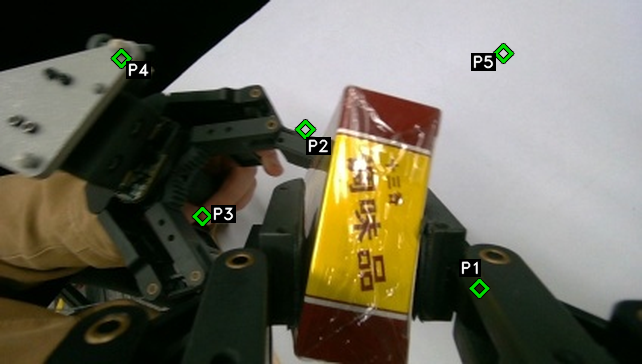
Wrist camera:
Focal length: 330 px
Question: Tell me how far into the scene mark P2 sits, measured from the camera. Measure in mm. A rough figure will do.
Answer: 347 millimeters

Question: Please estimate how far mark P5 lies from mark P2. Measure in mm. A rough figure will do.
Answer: 199 millimeters

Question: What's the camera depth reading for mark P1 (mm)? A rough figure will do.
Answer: 63 millimeters

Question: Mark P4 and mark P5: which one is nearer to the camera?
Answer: mark P4

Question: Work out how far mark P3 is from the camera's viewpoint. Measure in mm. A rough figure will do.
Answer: 220 millimeters

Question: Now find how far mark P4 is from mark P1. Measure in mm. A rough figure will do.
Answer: 144 millimeters

